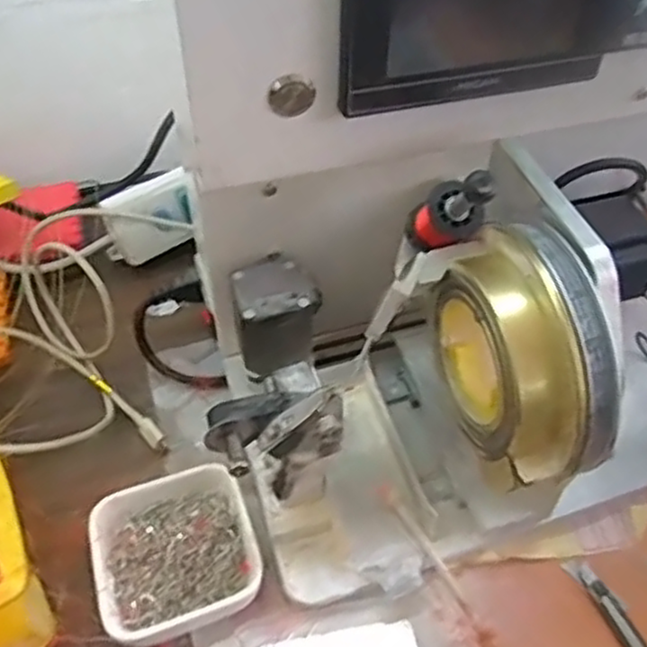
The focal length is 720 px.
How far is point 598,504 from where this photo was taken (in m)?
0.438

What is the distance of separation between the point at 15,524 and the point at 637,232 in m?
0.385

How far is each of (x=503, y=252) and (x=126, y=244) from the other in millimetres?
337

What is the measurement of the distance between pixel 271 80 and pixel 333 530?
248 mm

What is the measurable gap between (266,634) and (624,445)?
9.39 inches

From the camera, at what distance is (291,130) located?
1.075 ft

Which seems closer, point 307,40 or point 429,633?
point 307,40

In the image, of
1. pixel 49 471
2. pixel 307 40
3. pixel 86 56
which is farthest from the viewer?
pixel 86 56

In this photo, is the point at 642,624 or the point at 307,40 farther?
the point at 642,624

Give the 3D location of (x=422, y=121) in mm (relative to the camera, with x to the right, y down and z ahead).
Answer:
(51, -104, 361)

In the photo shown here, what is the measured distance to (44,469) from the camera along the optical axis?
1.519ft

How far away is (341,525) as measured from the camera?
1.357 ft

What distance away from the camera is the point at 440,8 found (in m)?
0.371

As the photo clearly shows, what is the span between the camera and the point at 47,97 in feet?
1.859

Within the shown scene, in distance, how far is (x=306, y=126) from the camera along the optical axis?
328 millimetres

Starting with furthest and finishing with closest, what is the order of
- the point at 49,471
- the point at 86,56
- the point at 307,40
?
the point at 86,56 > the point at 49,471 > the point at 307,40

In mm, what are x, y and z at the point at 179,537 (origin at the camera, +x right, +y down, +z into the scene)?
(-77, 115, 408)

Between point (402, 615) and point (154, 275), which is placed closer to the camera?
point (402, 615)

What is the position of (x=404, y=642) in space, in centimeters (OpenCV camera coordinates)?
(4.4, 16.9, 39.4)

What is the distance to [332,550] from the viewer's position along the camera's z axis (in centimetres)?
40.9

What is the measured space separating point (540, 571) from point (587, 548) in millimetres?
33

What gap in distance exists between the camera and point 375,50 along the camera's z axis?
0.306 metres

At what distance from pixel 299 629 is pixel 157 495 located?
10.9 centimetres
